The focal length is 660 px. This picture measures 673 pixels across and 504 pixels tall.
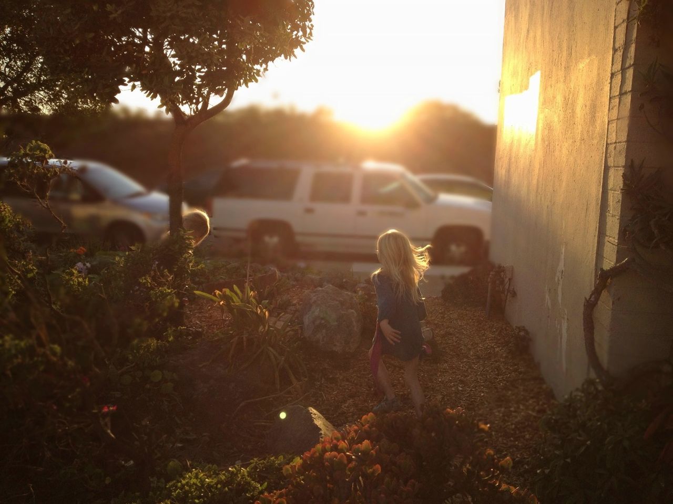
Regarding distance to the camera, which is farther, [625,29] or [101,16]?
[101,16]

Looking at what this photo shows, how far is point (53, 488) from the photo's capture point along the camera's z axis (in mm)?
3898

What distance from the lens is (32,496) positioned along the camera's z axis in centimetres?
386

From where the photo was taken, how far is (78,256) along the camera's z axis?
7.04 m

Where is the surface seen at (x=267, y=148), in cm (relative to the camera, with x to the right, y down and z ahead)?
(-241, -363, 2320)

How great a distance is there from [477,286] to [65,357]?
5030 millimetres

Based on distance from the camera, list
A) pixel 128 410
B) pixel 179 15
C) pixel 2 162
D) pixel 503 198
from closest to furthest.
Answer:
1. pixel 128 410
2. pixel 179 15
3. pixel 503 198
4. pixel 2 162

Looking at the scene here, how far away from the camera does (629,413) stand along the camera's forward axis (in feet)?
11.5

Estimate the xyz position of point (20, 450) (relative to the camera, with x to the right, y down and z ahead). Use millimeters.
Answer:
(-1907, 1199, 4012)

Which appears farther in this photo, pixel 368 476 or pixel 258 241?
pixel 258 241

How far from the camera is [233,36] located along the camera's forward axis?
5848 millimetres

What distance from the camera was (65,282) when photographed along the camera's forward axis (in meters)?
5.20

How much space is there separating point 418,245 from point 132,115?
53.3 feet

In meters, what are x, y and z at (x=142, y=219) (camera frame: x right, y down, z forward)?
(-3.25, -0.54, 11.12)

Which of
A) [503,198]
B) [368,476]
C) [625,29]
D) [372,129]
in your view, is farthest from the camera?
[372,129]

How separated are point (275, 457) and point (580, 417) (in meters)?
1.82

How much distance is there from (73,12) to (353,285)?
363 centimetres

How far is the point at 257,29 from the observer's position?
6000mm

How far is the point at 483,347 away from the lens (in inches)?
232

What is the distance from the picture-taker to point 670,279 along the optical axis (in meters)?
3.58

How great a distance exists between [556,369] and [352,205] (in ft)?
19.8

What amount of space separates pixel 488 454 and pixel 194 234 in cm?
414

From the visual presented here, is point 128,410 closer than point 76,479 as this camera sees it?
No
